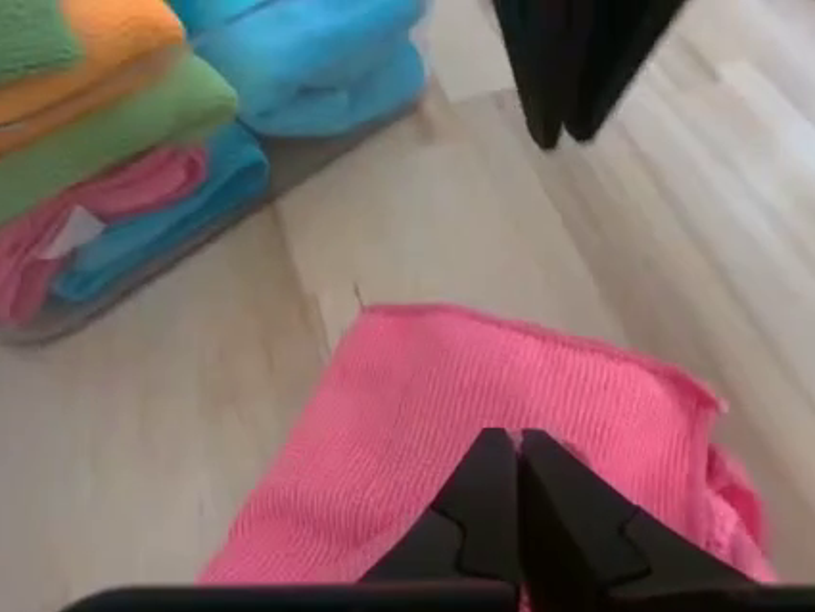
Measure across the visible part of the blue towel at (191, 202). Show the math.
Physical size ≈ 9.1 cm
Edges: (76, 302), (258, 146)
Apparent size = √((258 - 76)² + (302 - 146)²) = 240 px
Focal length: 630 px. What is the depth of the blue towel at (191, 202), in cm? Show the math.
Depth = focal length × physical size / apparent size = 630 × 9.1 / 240 = 23.9 cm
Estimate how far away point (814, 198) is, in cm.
27.3
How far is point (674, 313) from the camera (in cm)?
24.1
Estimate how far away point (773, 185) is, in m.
0.28
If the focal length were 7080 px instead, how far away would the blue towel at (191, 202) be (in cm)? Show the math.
Depth = focal length × physical size / apparent size = 7080 × 9.1 / 240 = 268.4 cm
